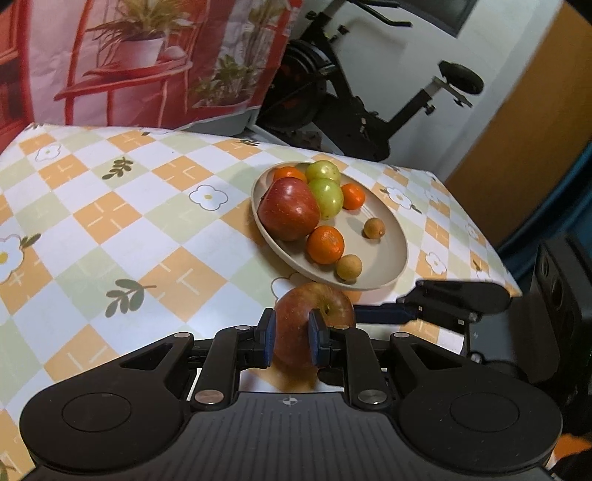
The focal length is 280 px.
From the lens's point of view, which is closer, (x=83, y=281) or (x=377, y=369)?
(x=377, y=369)

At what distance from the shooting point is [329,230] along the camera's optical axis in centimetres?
26.7

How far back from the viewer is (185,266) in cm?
23.0

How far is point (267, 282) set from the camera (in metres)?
0.250

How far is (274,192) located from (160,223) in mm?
115

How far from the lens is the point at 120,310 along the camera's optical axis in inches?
7.16

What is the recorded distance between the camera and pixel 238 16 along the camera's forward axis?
672 mm

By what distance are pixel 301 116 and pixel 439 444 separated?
139.5 centimetres

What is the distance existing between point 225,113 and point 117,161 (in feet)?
2.902

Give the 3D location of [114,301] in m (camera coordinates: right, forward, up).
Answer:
(-0.139, 0.184, -0.041)

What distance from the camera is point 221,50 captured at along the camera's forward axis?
747 mm

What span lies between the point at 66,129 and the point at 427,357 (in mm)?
490

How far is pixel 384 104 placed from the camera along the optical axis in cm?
125.4

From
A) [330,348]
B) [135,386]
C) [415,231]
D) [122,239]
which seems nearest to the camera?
[135,386]

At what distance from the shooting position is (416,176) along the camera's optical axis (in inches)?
22.13

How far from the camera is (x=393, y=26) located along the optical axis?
98.3 cm

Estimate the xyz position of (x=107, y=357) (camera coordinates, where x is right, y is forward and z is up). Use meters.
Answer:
(-0.131, 0.156, -0.077)

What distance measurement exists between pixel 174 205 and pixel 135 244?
6.5cm

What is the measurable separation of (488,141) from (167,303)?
958 mm

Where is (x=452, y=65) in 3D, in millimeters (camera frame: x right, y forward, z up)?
(610, 733, 696)

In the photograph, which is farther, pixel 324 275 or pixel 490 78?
pixel 490 78

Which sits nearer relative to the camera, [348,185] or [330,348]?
[330,348]

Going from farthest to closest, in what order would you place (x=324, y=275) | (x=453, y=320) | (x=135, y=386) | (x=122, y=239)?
(x=324, y=275) > (x=122, y=239) > (x=453, y=320) > (x=135, y=386)
